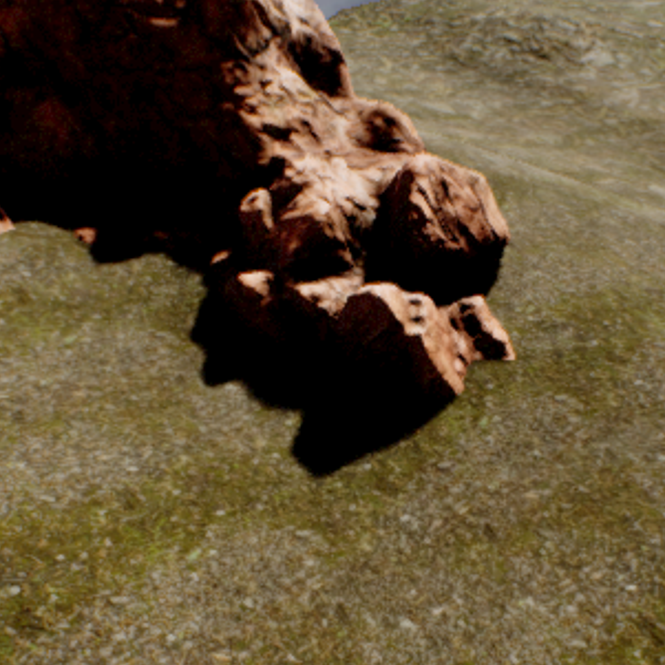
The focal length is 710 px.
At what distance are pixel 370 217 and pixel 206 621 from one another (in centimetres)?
502

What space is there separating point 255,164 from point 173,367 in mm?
2885

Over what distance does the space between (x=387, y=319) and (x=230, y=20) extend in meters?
5.02

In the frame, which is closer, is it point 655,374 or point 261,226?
point 655,374

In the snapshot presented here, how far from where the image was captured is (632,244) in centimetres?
976

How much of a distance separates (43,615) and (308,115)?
22.7ft

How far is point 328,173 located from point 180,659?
569 centimetres

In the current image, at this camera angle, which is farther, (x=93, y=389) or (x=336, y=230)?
(x=336, y=230)

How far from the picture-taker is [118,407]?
6.93 meters

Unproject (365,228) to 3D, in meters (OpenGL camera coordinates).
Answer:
(0.42, 1.14, -8.39)

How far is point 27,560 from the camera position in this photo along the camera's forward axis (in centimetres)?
537

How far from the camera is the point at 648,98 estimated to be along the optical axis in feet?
86.1

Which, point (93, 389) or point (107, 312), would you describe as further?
point (107, 312)

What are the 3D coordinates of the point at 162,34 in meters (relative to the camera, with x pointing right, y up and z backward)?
(-2.09, 3.68, -9.79)

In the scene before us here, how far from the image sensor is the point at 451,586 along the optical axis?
547 centimetres

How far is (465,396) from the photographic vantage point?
7050 mm

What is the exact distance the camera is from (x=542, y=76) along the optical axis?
1132 inches

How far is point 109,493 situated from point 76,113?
5.51 m

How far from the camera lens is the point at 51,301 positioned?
8.15 m

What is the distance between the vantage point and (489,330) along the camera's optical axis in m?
7.54

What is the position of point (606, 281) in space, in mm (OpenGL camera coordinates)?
(3407, 595, -8640)

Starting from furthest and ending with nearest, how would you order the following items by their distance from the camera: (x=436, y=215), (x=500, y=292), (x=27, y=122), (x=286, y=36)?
1. (x=286, y=36)
2. (x=27, y=122)
3. (x=500, y=292)
4. (x=436, y=215)

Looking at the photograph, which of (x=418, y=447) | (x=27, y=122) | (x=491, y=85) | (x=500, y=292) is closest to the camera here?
(x=418, y=447)
